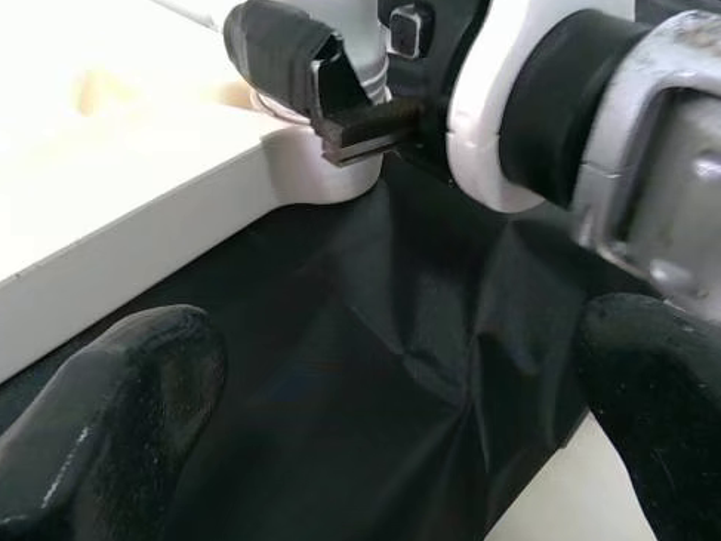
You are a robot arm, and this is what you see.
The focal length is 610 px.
Question: depth from camera for pixel (342, 110)
Answer: roughly 15.0cm

Question: At what distance from the camera does pixel (293, 400) appear?
Answer: roughly 15.8cm

Question: Compare the depth of pixel (70, 233) and pixel (622, 377). Which is farther?
Answer: pixel (70, 233)

Question: which is deeper pixel (635, 186) or pixel (102, 421)
Answer: pixel (635, 186)

